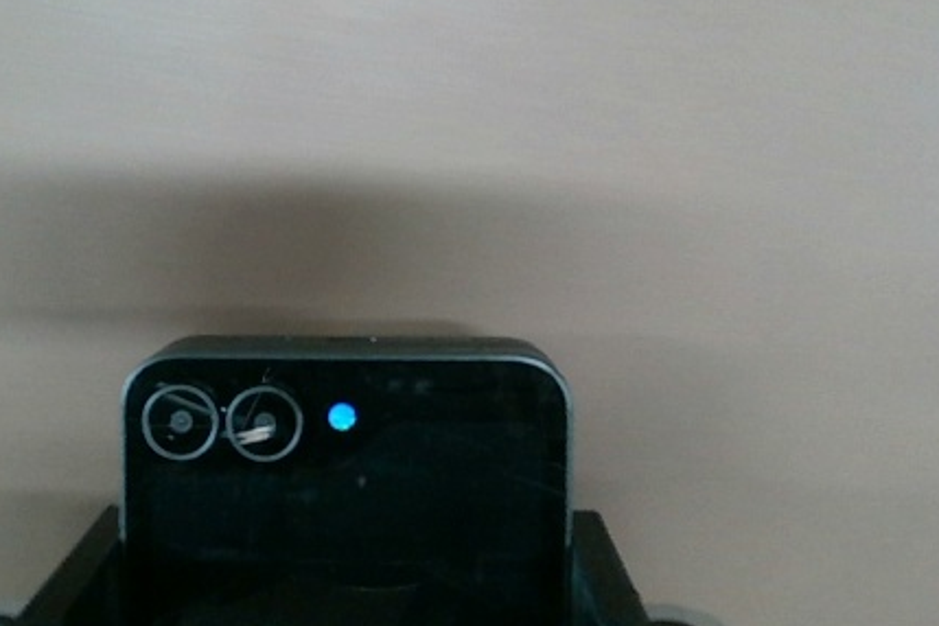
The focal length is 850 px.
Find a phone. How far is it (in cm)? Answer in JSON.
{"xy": [346, 504], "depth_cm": 13.0}
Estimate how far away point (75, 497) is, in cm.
17.4
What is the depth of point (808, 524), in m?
0.19
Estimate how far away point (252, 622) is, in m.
0.13
